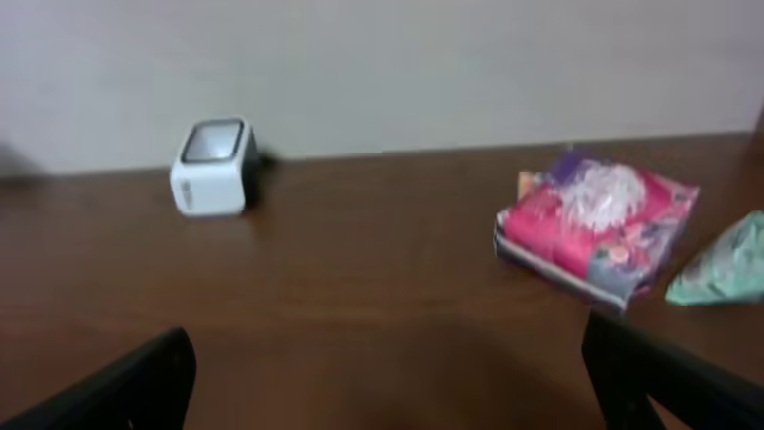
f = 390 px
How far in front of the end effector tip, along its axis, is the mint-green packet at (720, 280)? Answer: 173 millimetres
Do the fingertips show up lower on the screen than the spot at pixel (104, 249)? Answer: yes
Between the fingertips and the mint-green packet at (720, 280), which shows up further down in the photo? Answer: the fingertips
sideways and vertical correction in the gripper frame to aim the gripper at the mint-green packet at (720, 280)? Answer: 258 millimetres right, 95 millimetres down
